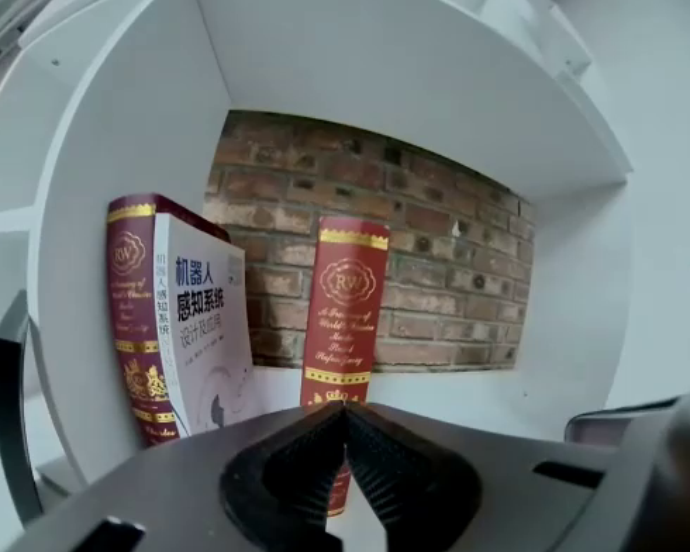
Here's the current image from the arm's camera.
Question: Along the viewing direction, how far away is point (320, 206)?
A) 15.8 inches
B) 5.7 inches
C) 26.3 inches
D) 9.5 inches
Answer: A

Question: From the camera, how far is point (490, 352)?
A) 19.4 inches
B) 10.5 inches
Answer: A

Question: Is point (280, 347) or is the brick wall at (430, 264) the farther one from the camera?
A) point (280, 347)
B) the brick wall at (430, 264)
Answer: B

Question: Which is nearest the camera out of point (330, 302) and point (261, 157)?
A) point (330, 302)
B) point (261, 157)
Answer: A

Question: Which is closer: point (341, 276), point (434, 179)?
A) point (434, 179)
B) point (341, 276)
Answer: B

